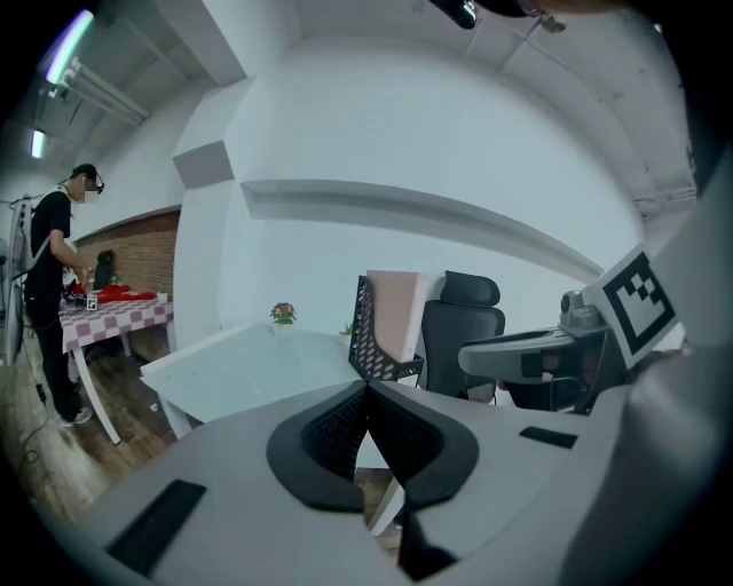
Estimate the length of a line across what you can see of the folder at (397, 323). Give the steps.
Real span ~ 20.5 cm
Endpoints: (395, 359), (400, 272)
Span in the image = sqrt((400 - 395)**2 + (359 - 272)**2) = 87 px
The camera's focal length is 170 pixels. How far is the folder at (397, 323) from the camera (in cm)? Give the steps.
Depth = focal length * real span / span in the image = 170 * 20.5 / 87 = 40.1 cm
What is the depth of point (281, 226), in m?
0.843
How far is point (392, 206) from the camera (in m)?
0.840
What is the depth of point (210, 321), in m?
0.697
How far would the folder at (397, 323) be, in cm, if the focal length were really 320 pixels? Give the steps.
Depth = focal length * real span / span in the image = 320 * 20.5 / 87 = 75.4 cm
